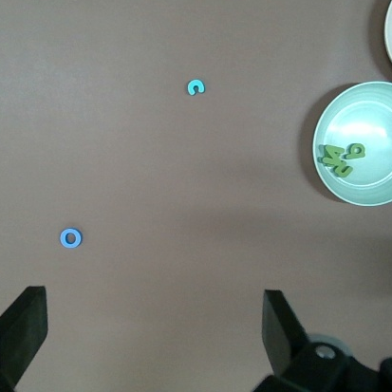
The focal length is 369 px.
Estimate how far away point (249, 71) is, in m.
0.579
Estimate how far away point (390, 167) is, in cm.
60.7
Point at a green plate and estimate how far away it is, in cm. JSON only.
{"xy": [388, 121], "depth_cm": 59.8}
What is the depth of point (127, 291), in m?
0.612
